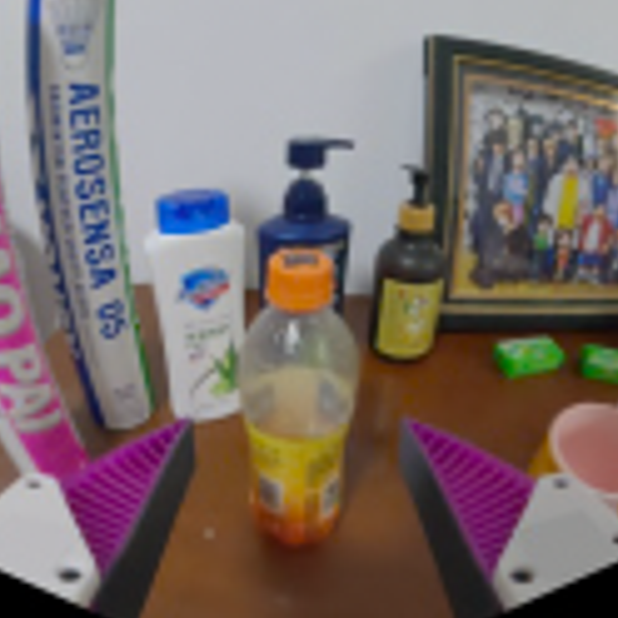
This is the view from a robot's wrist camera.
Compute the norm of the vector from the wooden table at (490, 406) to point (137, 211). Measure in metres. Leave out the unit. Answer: 0.511
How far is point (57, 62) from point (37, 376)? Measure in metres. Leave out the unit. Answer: 0.212
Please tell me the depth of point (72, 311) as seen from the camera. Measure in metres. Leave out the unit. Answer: 0.303
